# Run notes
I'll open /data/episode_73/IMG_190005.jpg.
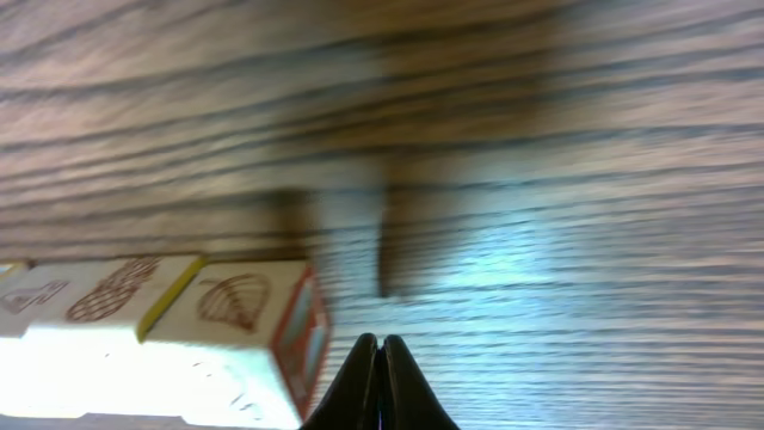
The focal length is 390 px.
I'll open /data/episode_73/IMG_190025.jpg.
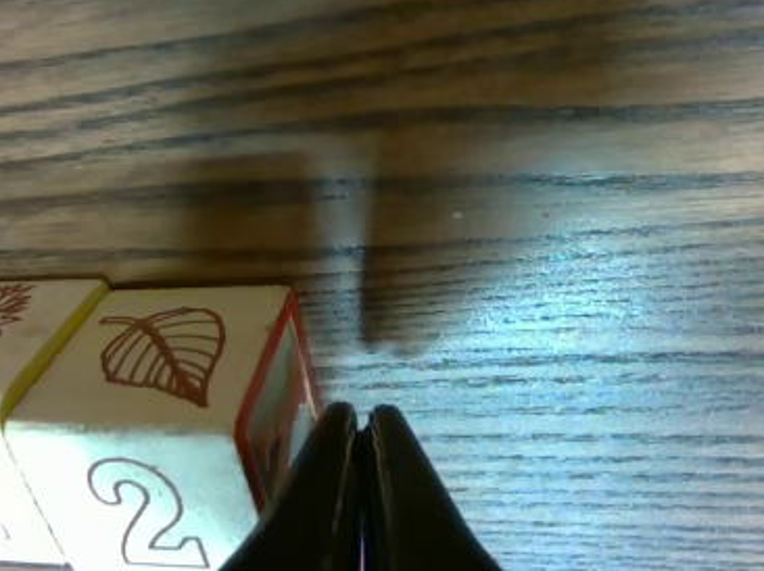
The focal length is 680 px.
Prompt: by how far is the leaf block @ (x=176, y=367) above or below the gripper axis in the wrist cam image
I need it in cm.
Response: up 1.4

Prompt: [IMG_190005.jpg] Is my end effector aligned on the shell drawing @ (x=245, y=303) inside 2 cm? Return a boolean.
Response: False

